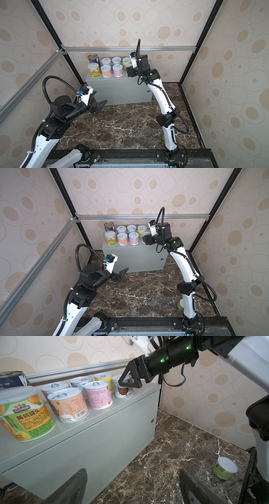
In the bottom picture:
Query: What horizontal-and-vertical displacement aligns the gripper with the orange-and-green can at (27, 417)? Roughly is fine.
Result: 20 centimeters to the left / 1 centimeter up
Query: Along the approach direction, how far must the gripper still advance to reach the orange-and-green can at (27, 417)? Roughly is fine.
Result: around 10 centimeters
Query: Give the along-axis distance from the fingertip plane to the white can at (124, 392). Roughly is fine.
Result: around 27 centimeters
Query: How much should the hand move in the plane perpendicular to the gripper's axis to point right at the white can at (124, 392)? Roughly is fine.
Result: 3 centimeters to the left / 2 centimeters up
